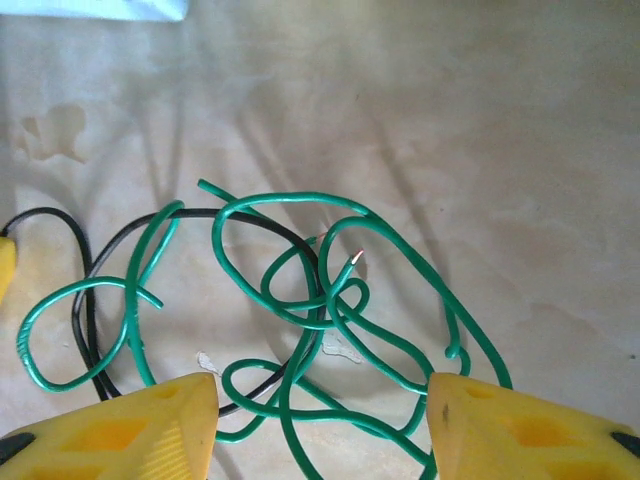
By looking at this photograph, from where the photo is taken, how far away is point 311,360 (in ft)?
0.456

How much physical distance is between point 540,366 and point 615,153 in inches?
2.61

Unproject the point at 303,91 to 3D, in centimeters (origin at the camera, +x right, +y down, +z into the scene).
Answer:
(-0.6, -5.6, 14.3)

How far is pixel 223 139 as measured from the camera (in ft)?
0.501

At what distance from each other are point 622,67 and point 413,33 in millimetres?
63

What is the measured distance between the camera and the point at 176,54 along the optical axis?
0.161m

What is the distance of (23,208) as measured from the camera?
0.185 m

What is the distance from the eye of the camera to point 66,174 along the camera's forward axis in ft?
0.582

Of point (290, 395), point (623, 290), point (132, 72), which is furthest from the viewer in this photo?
point (132, 72)

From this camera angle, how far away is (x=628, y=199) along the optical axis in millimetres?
112

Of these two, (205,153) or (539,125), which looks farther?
(205,153)

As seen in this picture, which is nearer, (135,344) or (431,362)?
(431,362)

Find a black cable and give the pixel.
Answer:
[89, 300]

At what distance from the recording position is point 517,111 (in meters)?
0.121

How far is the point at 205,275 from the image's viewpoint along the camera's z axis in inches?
6.06

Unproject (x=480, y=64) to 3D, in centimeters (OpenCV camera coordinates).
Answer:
(5.1, -5.8, 12.5)

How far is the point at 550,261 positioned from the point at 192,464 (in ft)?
0.360

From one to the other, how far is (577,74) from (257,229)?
0.115m
